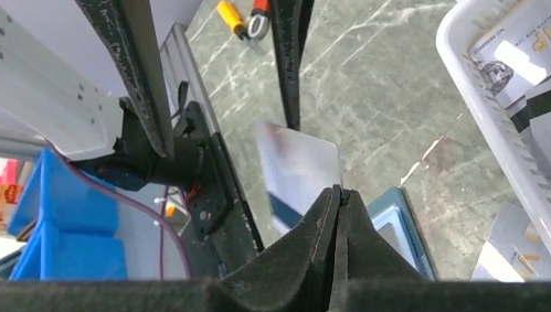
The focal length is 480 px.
How far off is the point at [285, 42] from whoever took this picture (centimetres)? Digits only.
16.8
How far off is the point at [27, 268] from whoever took this picture (centimetres)? Digits only.
77.1
How far off is the point at [214, 212] from whoever took this picture (centimetres)? Digits only.
57.3
